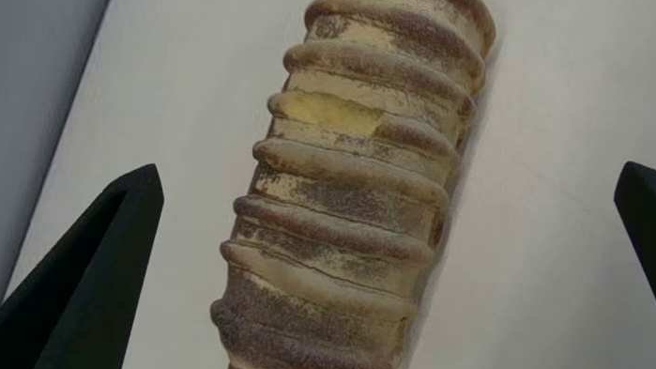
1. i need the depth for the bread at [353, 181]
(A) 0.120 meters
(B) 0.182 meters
(B)
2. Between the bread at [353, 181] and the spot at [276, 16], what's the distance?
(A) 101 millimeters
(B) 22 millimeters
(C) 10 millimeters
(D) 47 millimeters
(A)
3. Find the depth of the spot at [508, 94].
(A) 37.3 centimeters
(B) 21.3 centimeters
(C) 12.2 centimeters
(B)
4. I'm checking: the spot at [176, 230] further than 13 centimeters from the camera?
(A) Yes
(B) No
(A)
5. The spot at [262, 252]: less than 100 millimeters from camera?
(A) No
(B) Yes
(A)
